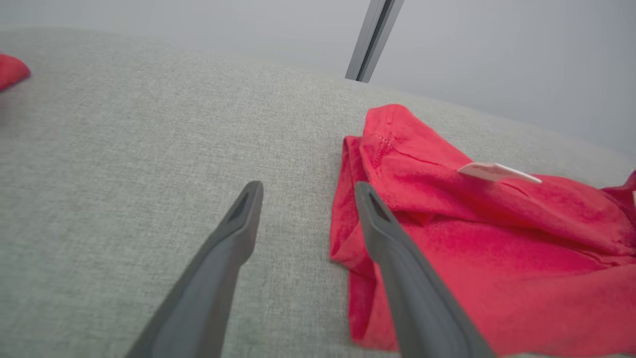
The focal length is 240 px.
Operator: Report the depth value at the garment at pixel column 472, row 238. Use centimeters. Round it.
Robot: 15 centimeters.
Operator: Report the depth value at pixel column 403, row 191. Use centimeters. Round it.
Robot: 14 centimeters.
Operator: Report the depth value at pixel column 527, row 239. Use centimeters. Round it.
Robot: 16 centimeters.
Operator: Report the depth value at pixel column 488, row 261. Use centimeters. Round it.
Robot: 15 centimeters.
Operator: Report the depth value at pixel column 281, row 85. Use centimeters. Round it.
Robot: 25 centimeters.
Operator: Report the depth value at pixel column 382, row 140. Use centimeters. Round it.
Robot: 15 centimeters.
